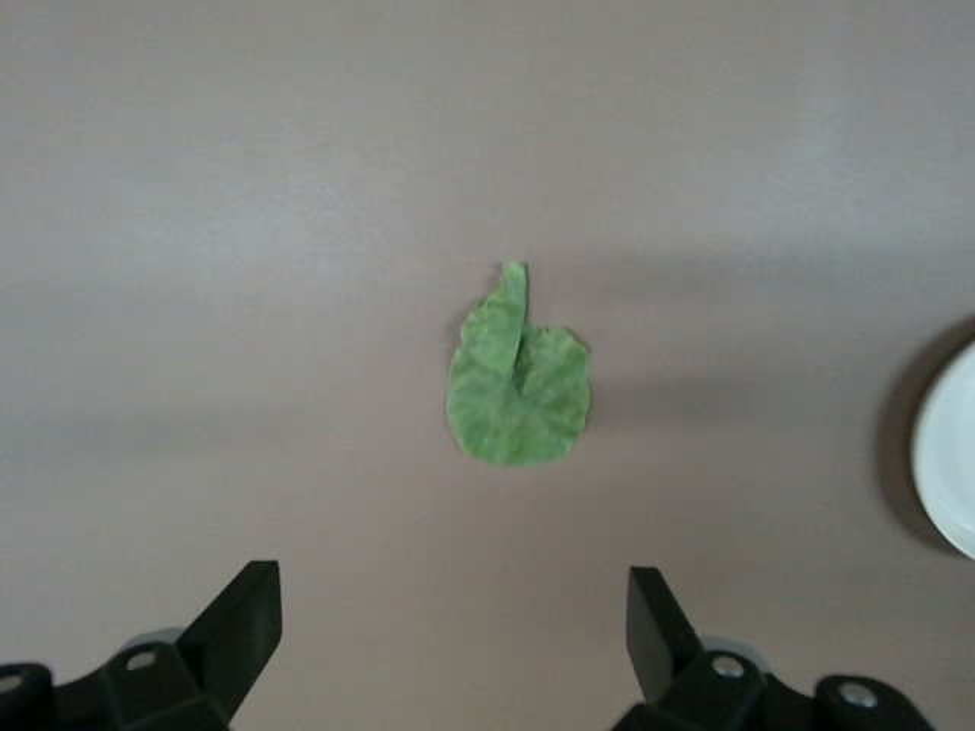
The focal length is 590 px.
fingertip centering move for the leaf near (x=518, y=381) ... 2.9 centimetres right / 3.2 centimetres up
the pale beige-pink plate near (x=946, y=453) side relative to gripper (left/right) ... right
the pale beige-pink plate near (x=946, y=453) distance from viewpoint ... 42.7 centimetres
